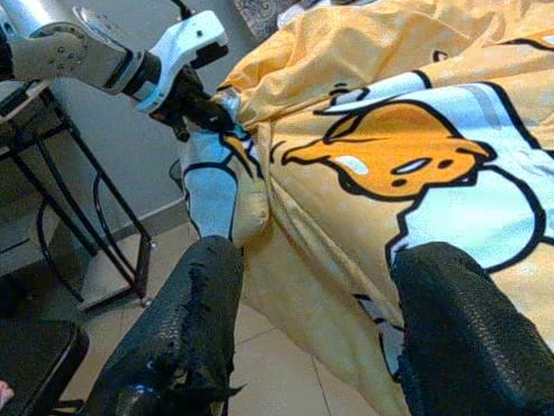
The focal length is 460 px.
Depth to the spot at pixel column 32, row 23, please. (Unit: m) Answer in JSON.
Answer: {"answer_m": 0.335}
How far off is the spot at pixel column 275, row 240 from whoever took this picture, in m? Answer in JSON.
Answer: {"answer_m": 0.481}
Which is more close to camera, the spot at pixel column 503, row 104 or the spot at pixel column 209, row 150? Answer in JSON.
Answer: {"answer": "spot at pixel column 503, row 104"}
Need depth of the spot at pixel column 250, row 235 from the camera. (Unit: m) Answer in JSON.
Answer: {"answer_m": 0.474}
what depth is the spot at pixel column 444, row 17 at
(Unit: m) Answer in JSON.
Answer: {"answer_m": 0.543}
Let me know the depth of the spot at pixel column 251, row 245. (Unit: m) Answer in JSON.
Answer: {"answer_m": 0.499}
